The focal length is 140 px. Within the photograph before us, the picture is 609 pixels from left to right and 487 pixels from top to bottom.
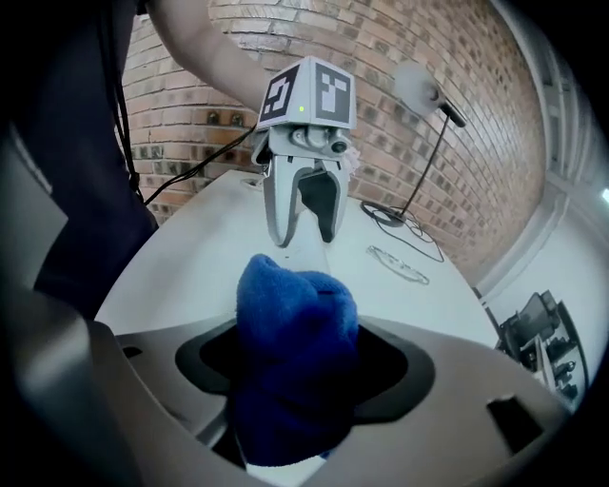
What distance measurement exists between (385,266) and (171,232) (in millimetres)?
361

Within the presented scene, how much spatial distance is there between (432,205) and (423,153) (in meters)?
0.289

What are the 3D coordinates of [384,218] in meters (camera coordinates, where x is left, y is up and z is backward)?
(-0.278, 0.082, -0.445)

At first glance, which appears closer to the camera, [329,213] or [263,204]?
[329,213]

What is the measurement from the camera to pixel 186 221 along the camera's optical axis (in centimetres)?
19.1

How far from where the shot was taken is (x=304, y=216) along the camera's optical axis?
161mm

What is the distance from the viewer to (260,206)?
28.2 centimetres

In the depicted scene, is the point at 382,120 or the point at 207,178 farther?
the point at 207,178

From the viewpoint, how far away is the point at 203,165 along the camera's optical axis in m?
0.395

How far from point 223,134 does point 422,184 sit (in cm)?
78.4

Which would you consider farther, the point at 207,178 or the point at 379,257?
the point at 207,178

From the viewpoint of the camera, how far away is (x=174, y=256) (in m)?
0.141

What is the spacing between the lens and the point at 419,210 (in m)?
0.581

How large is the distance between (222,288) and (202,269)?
3.6 centimetres

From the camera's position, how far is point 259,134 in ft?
0.430

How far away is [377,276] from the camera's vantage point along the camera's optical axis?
0.219 m

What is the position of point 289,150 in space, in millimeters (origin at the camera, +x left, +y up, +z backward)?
(13, 89, -125)

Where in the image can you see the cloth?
(291, 327)
